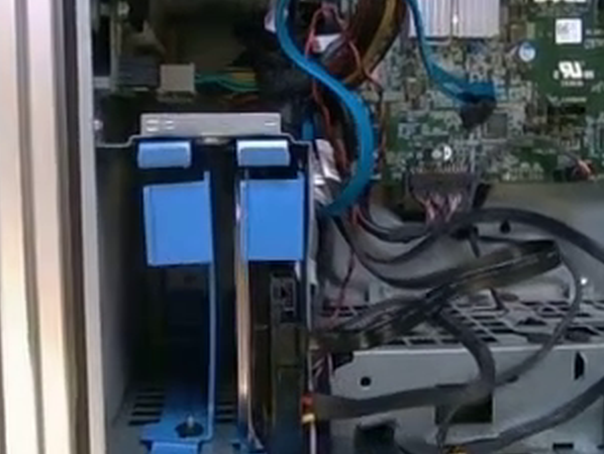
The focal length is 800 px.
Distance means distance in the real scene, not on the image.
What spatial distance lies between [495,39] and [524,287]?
0.422 ft

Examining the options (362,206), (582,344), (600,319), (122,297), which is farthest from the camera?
(362,206)

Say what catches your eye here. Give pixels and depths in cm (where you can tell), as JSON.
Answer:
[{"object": "blue cable", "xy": [362, 126]}, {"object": "disk", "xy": [215, 214], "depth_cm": 26.4}, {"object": "motherboard", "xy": [588, 23], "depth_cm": 40.2}]

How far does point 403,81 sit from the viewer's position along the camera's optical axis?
1.289 feet

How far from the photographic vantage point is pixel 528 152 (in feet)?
1.334

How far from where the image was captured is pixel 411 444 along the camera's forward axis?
0.327m

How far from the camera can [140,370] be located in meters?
0.375

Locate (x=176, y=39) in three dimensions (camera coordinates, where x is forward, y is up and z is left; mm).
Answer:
(375, 89, 59)

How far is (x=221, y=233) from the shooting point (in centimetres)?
27.4

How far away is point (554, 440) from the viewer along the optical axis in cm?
33.7

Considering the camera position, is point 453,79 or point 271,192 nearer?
point 271,192

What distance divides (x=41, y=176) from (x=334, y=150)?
0.158m

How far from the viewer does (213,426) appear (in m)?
0.296

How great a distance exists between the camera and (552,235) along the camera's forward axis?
0.423 m

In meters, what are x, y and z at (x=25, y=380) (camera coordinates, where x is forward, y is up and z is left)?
(0.407, -0.079, 0.143)

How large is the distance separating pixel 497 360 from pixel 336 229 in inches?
4.33

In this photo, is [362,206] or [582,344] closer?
[582,344]

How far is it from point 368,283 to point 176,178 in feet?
0.589
